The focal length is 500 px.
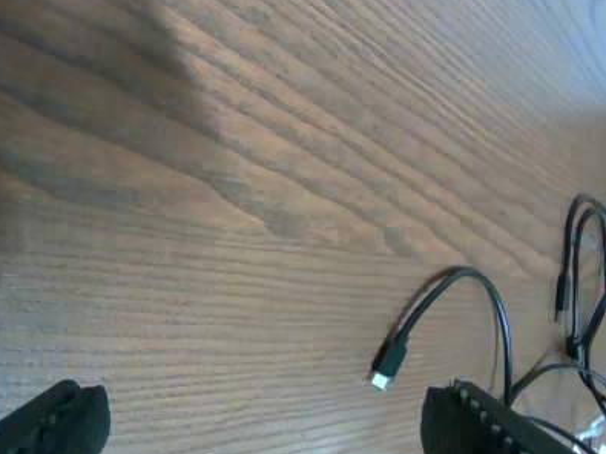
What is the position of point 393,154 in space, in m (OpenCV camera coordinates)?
(0.045, -0.037, 0.255)

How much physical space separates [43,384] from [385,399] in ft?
0.590

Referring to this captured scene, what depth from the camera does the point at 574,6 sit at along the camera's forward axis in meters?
0.448

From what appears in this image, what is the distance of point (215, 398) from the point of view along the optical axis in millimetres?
179

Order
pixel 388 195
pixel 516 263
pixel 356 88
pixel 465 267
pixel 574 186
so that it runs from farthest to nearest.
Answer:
pixel 574 186
pixel 516 263
pixel 465 267
pixel 388 195
pixel 356 88

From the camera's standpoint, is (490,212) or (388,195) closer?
(388,195)

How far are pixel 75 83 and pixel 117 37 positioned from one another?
20 mm

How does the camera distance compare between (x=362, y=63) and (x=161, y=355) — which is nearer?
(x=161, y=355)

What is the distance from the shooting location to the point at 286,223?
0.201m

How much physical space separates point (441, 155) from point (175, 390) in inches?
7.84

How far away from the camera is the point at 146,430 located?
0.159 meters

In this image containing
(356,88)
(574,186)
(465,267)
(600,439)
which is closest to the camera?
(356,88)

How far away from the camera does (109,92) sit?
144mm

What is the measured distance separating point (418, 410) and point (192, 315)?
0.571 ft

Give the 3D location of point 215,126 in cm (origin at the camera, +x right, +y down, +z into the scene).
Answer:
(-3.1, -3.5, 17.3)

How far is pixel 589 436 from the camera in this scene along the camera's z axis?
0.576 m

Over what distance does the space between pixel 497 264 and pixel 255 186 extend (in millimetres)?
234

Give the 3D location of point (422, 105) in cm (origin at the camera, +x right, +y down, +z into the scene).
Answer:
(6.3, -6.5, 27.2)

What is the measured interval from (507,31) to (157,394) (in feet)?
1.066

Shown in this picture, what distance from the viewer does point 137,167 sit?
0.152 meters

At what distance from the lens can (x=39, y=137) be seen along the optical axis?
130 mm

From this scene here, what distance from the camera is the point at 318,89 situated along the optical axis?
0.211 m

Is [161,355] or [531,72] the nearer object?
[161,355]
